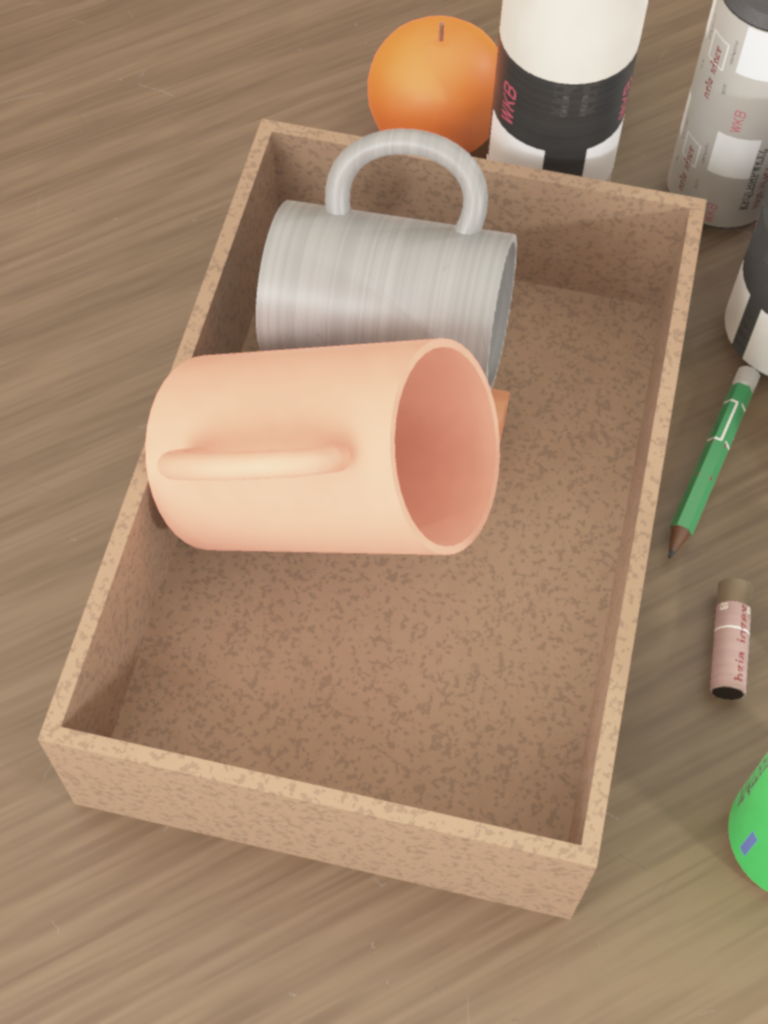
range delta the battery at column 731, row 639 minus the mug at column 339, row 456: 99 millimetres
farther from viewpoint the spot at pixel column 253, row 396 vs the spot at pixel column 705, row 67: The spot at pixel column 705, row 67
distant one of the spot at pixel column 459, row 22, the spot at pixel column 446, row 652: The spot at pixel column 459, row 22
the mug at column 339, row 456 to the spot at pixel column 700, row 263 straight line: 287 millimetres
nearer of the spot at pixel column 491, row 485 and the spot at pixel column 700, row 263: The spot at pixel column 491, row 485
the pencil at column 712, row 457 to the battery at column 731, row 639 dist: 90 millimetres
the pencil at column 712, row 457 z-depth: 660 millimetres
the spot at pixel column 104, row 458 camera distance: 668 millimetres
